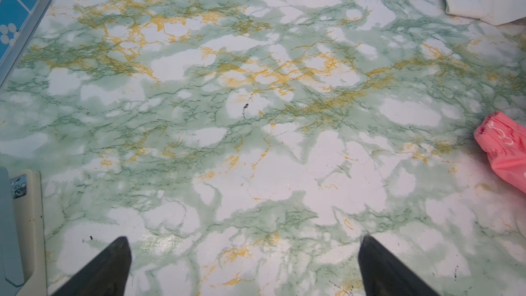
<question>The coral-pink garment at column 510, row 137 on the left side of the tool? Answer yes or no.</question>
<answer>no</answer>
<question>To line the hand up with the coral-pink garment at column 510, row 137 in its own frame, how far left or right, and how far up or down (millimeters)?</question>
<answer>To line the gripper up with the coral-pink garment at column 510, row 137 in its own frame, it should move 325 millimeters to the right and 60 millimeters down.</answer>
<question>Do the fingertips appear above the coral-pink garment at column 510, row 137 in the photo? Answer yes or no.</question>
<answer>No.</answer>
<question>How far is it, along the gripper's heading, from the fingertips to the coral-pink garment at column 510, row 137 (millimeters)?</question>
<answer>Counting only the direction the gripper points, the coral-pink garment at column 510, row 137 is ahead of the jaw tips by 173 millimeters.</answer>
